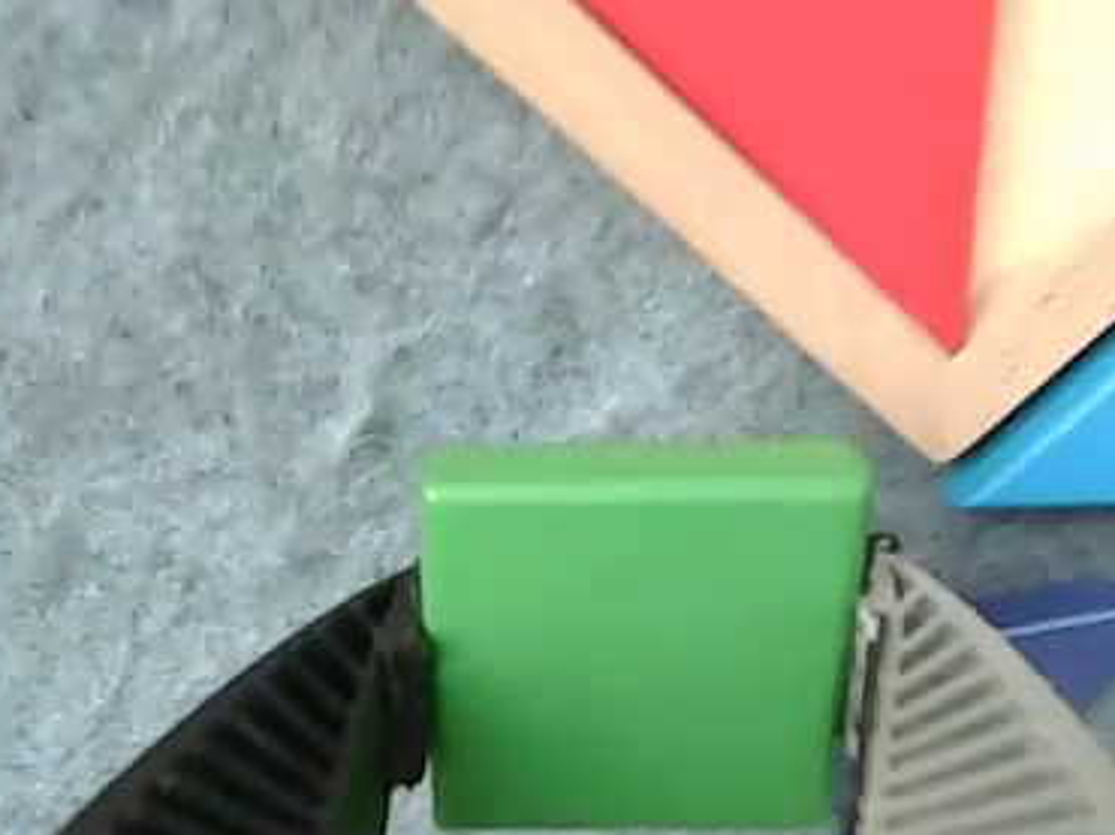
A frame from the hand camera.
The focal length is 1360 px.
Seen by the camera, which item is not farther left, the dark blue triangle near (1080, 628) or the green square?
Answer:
the dark blue triangle
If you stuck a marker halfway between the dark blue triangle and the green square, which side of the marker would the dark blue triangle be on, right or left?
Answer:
right
